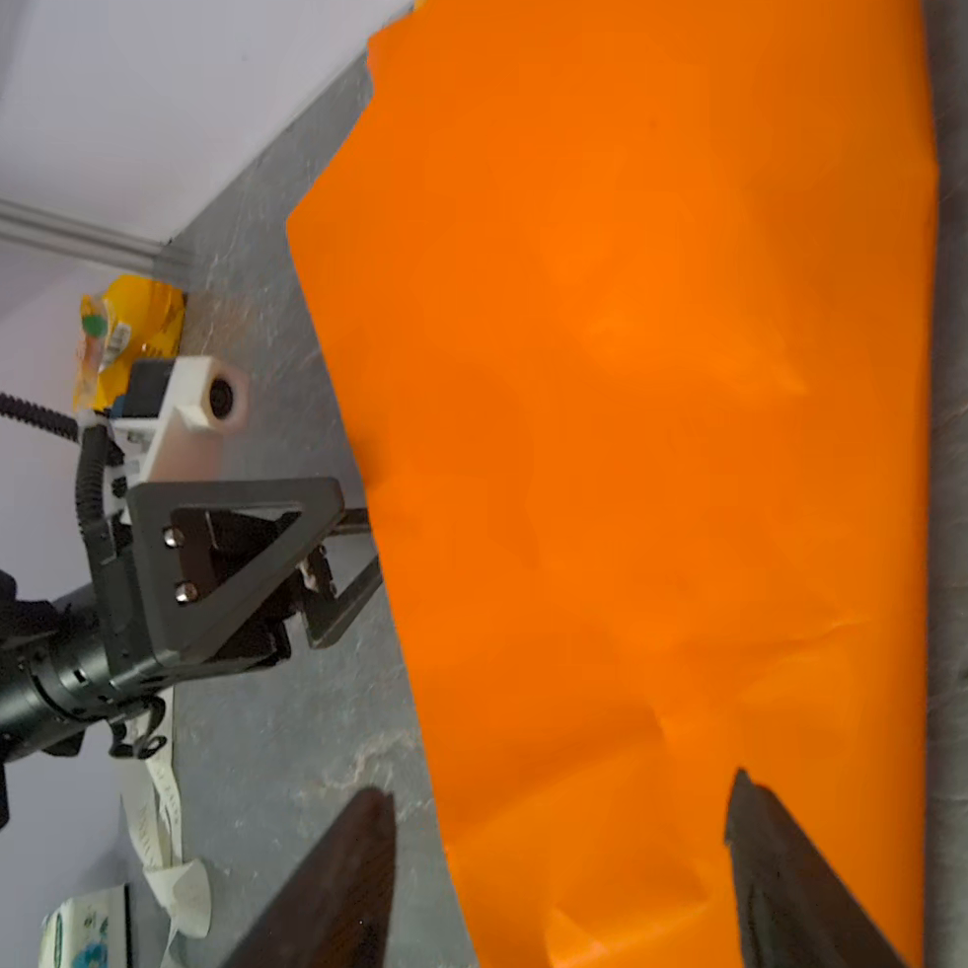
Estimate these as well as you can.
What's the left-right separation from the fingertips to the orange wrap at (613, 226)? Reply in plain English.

Roughly 2.2 centimetres right for the orange wrap.

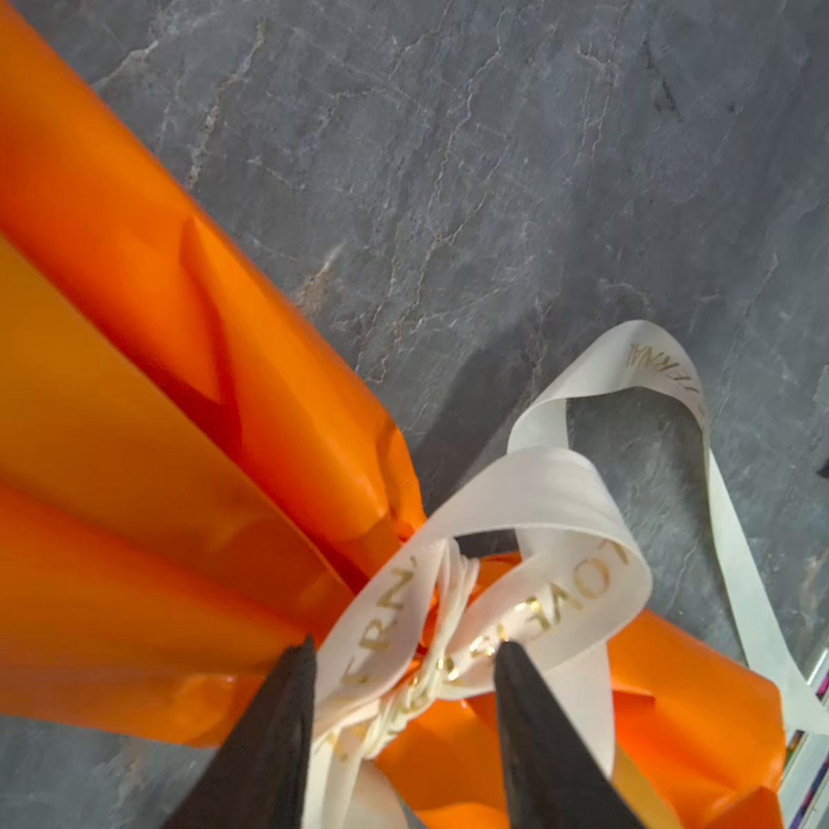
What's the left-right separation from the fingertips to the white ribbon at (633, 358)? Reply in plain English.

Roughly 9.9 centimetres right for the white ribbon at (633, 358).

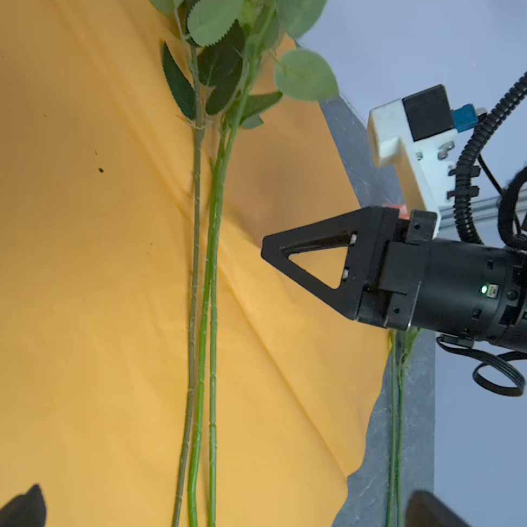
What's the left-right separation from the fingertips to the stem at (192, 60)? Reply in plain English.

Roughly 1.3 centimetres left for the stem at (192, 60).

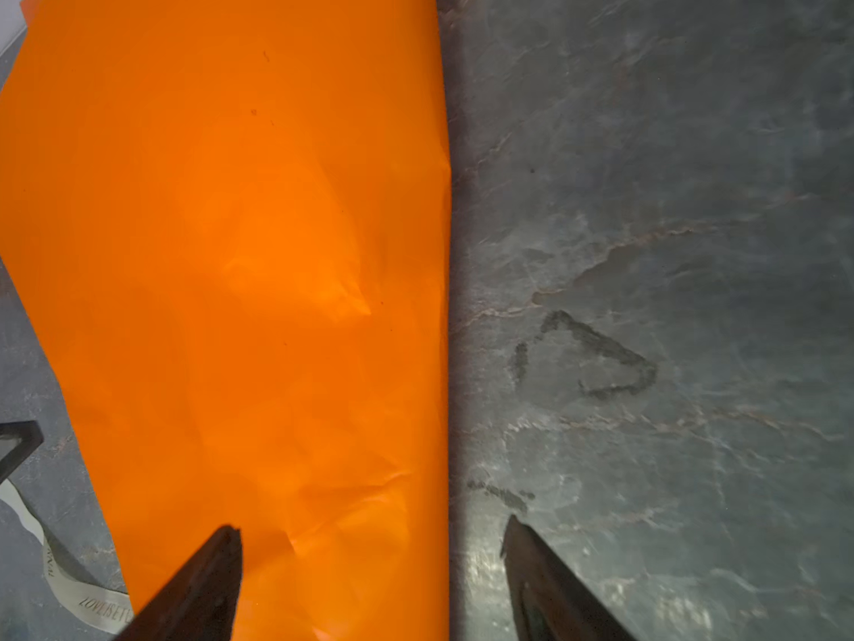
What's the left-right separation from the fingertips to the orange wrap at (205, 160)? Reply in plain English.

Roughly 7.6 centimetres left for the orange wrap.

